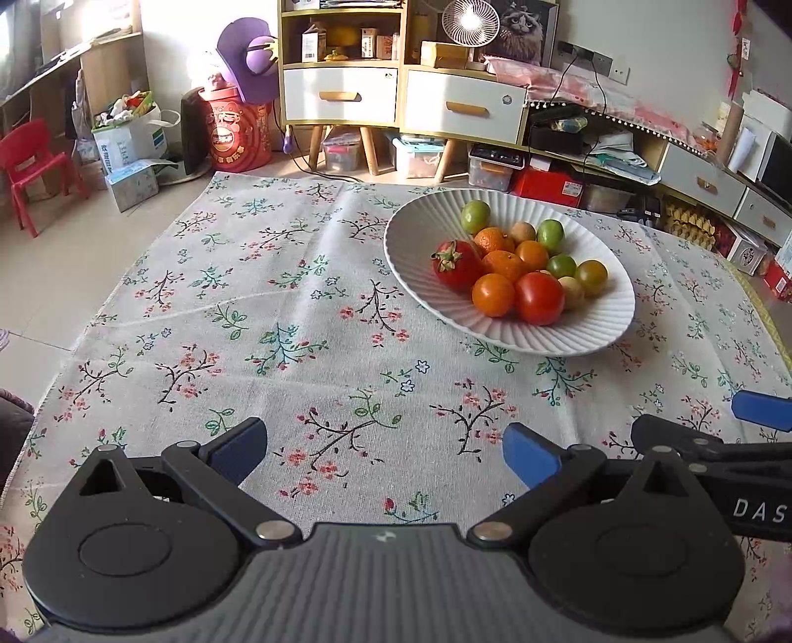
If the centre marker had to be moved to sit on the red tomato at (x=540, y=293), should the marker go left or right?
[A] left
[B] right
B
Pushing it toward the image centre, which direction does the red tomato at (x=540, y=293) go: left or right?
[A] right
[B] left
B
